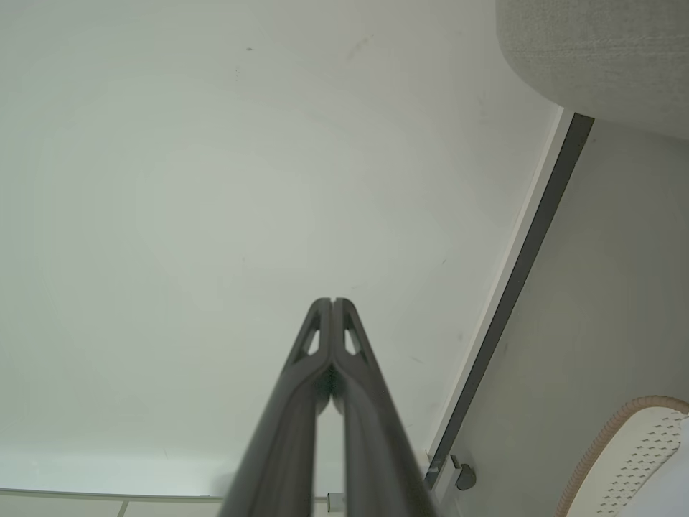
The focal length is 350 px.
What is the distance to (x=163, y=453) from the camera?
37.38 inches

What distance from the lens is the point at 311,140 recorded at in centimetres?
60.3

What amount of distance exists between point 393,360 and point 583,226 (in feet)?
1.581

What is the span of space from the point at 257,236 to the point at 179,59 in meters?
0.303

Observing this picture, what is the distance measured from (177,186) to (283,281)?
0.263 metres

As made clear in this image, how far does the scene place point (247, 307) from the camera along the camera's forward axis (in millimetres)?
744

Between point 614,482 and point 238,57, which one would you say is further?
point 238,57

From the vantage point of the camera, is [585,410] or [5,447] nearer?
[585,410]

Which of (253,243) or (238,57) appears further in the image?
(253,243)

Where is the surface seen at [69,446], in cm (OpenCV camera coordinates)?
(-77.8, 52.9, 90.5)

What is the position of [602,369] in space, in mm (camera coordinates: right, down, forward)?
(420, 180, 556)

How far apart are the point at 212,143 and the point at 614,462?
28.28 inches

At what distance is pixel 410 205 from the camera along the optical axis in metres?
0.668

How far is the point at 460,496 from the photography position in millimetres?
928

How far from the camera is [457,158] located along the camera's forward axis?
2.085 feet

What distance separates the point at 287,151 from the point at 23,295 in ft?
2.051

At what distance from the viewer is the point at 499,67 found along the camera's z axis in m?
0.575

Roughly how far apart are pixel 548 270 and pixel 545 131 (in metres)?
0.266

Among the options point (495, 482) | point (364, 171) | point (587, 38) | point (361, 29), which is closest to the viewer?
point (587, 38)

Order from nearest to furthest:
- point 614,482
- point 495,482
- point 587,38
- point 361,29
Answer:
point 587,38 < point 614,482 < point 361,29 < point 495,482

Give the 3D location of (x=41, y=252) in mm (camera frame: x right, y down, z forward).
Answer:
(-586, -13, 648)

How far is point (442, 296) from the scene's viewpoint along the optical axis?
76.7 centimetres

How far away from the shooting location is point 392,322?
0.788 meters
